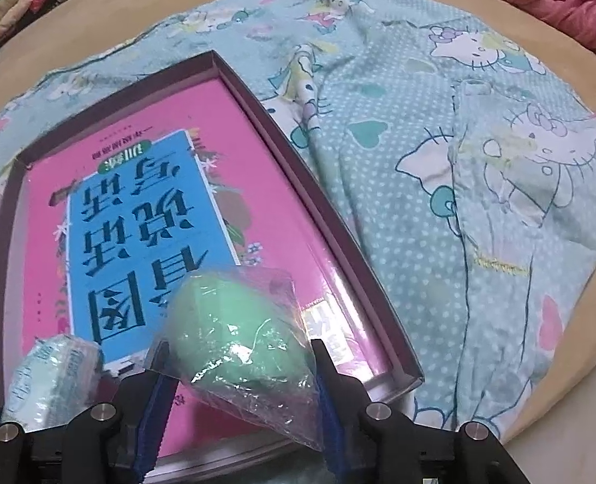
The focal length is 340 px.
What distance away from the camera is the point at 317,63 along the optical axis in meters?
0.264

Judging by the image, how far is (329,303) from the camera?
16.5 cm

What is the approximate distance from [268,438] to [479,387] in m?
0.101

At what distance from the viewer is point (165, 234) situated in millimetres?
198

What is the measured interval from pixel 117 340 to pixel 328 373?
0.131 m

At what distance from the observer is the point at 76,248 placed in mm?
202

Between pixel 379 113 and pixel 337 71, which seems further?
pixel 337 71

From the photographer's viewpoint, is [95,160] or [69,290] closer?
[69,290]

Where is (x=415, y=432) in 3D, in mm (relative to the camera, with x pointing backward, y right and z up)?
(-70, 31, -45)

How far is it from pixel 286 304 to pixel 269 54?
280 mm

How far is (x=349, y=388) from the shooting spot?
0.090 metres

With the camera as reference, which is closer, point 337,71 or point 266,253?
point 266,253

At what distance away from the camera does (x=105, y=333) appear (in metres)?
0.167

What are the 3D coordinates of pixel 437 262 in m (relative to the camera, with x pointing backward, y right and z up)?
(-0.167, 0.074, -0.010)

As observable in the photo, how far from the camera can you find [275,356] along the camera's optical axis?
0.097 m

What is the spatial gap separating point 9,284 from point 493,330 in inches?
12.39

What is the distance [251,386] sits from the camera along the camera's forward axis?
89 mm

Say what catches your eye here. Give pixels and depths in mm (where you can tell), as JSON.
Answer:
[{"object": "Hello Kitty cloth", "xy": [495, 160], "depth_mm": 191}, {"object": "tray", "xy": [364, 269], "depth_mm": 143}, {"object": "clear bag", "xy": [239, 329]}]
